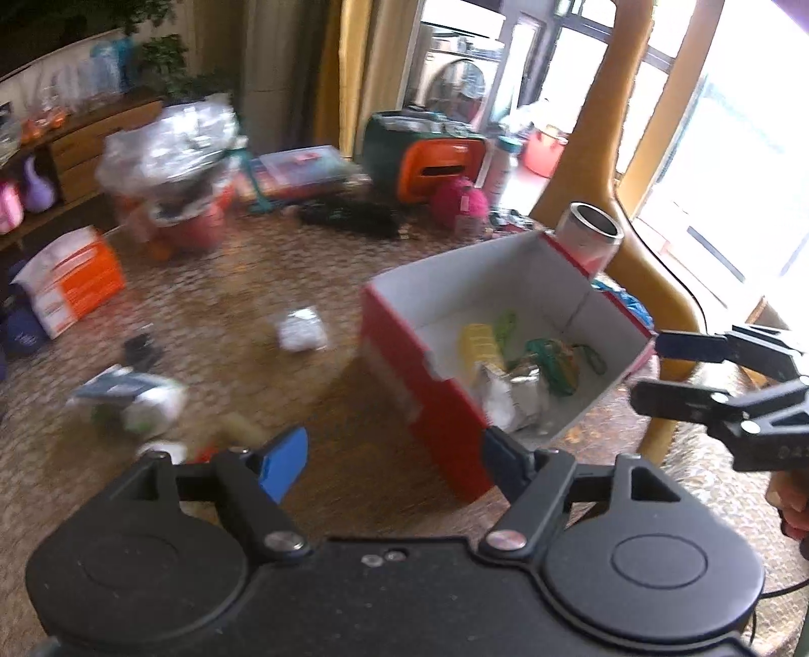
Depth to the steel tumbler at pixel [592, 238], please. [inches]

18.0 inches

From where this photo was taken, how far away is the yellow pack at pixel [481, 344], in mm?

418 millimeters

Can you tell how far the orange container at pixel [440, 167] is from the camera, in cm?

58.3 centimeters

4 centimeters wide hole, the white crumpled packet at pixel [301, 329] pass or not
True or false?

false

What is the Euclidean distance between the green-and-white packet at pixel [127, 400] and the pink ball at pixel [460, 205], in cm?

52.6 centimeters

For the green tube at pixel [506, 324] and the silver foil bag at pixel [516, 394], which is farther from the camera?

the green tube

